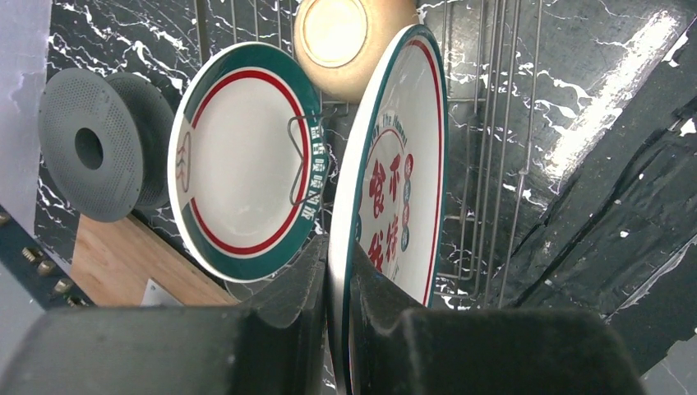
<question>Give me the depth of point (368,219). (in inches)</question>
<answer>7.0 inches</answer>
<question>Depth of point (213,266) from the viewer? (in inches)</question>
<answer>10.3 inches</answer>
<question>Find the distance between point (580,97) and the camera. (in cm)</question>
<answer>29.9 centimeters</answer>
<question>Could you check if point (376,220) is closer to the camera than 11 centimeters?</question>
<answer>no</answer>
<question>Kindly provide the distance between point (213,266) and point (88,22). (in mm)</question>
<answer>459 millimeters</answer>
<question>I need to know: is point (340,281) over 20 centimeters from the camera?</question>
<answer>no</answer>
